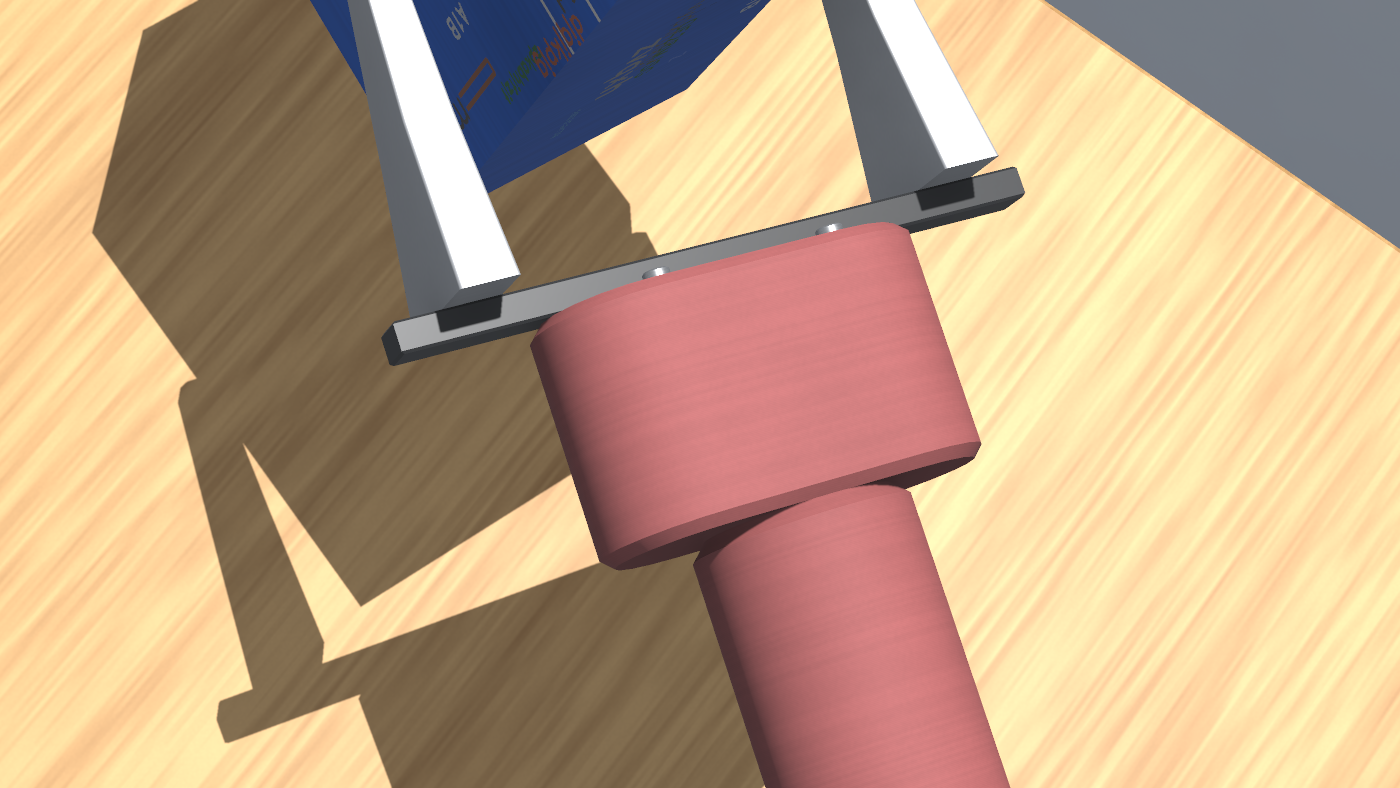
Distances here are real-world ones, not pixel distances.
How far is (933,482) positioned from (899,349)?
139 millimetres

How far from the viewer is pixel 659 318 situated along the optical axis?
523 millimetres

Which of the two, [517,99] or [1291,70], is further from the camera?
[1291,70]

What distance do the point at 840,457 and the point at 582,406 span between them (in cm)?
4.5

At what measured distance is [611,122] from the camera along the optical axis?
63.3 centimetres

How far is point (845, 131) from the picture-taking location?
2.287ft

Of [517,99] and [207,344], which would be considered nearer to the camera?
[517,99]

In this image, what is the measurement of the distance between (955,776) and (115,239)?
248 millimetres

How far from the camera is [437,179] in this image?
523 millimetres

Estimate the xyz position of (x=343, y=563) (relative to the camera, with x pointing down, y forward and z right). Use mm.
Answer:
(36, 651, -76)

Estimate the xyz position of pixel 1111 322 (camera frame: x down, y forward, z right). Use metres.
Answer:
(-0.016, 0.689, 0.093)

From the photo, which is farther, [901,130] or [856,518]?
[901,130]

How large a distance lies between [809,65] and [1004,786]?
22.6 cm

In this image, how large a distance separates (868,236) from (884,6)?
0.160 feet

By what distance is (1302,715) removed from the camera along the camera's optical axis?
26.11 inches

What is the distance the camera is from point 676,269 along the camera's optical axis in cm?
54.2

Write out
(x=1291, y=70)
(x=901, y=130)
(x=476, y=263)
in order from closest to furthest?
(x=476, y=263), (x=901, y=130), (x=1291, y=70)

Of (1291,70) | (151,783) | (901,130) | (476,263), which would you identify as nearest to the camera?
(476,263)

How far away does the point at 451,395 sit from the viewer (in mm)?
666

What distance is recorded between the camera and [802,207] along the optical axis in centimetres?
69.0

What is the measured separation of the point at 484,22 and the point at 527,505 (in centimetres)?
13.7

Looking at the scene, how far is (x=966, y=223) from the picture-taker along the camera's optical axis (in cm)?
69.3

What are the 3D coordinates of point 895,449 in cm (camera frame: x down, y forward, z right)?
(1.0, 53.1, 3.4)
